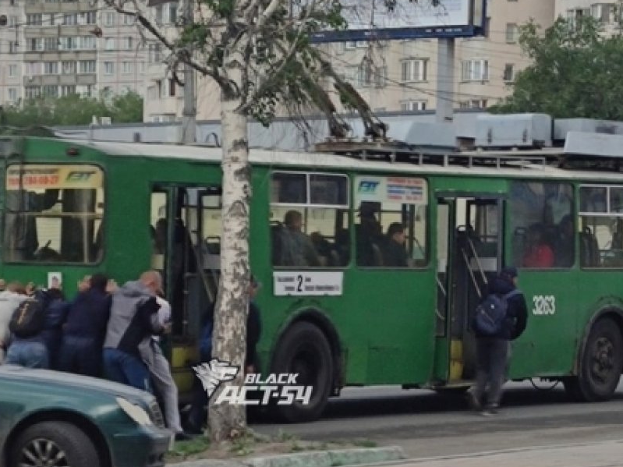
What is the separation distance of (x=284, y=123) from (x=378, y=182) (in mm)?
1855

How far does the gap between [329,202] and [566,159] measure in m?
4.85

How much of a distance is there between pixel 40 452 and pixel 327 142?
9.07 m

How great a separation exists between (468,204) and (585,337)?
2.83 m

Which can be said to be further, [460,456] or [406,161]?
[406,161]

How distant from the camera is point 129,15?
15.5 metres

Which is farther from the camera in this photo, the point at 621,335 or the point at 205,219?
the point at 621,335

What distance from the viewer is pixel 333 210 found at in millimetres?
20329

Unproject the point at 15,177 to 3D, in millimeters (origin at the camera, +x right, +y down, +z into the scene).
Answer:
(-3044, -577, 18684)

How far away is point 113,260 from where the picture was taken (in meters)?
18.0

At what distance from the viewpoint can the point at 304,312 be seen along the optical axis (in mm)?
19856

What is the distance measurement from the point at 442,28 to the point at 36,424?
25.8 meters

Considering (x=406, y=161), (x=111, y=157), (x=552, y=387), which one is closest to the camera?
(x=111, y=157)

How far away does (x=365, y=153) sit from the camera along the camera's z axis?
68.9ft

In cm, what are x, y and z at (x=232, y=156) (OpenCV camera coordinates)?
(-69, -67, 1593)

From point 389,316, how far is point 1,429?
353 inches

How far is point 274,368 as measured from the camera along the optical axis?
1944cm

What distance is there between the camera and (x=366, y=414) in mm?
21519

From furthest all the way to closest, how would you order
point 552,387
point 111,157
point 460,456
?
point 552,387, point 111,157, point 460,456

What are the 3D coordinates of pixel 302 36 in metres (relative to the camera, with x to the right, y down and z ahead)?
(-0.08, -1.72, 15.90)

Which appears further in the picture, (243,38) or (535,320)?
(535,320)

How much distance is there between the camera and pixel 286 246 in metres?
19.8

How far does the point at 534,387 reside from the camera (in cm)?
2593
